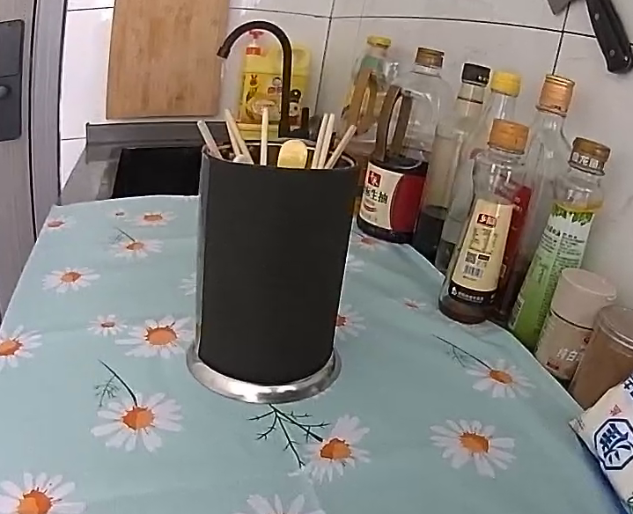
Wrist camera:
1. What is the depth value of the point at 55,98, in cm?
112.2 cm
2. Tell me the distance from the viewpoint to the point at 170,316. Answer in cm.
47.6 cm
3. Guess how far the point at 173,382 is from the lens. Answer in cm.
38.6 cm
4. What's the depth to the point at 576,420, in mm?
375 mm
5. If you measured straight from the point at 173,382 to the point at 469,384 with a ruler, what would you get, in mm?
235 mm
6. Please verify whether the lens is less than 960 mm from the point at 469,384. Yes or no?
yes
